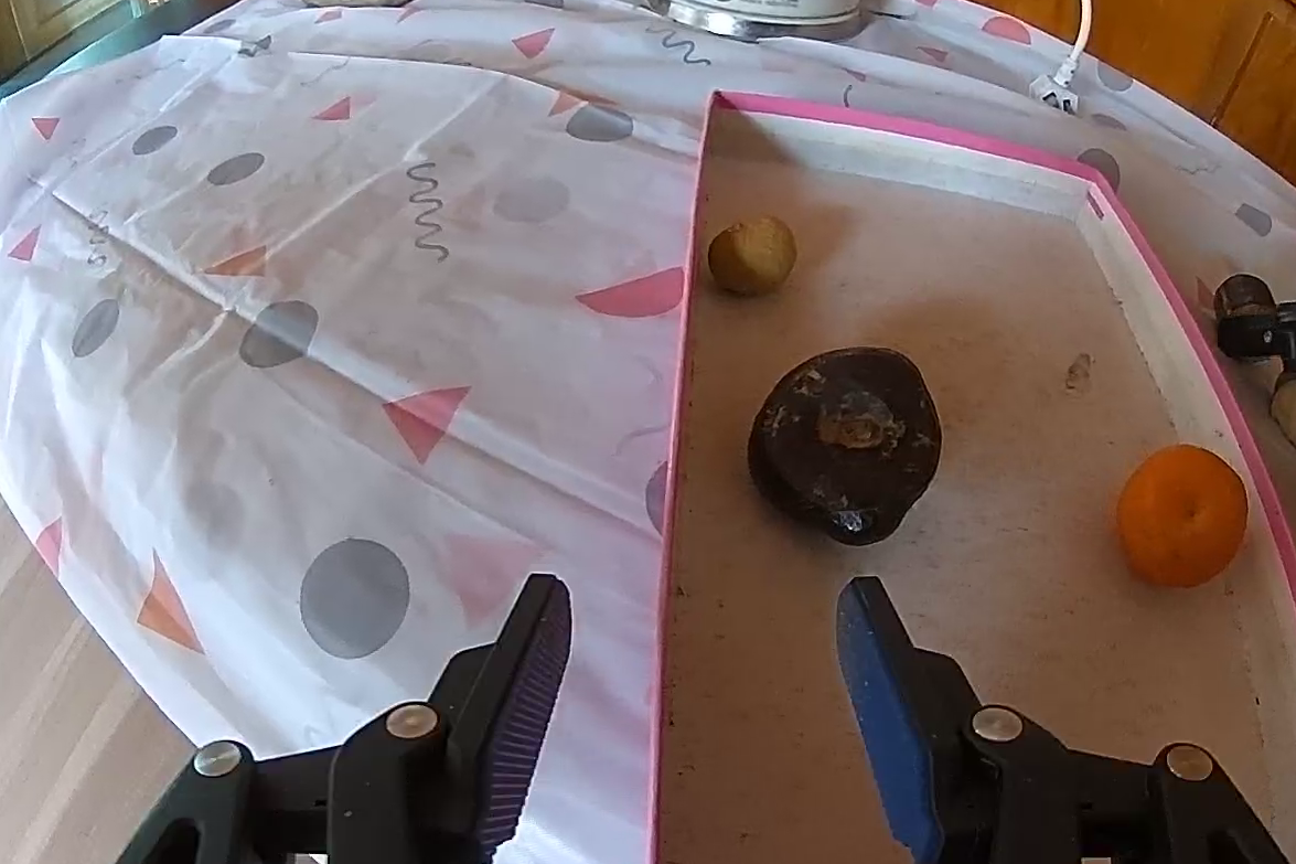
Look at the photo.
To set a sponge in the opposite half of the image from the dark fruit at pixel (x=844, y=443), should the robot put it in the left or right half? -> left
To list the orange at pixel (x=1180, y=508) after the dark fruit at pixel (x=844, y=443) when naming things across the image from one edge to the other, which edge, left or right, do you begin at? -> left
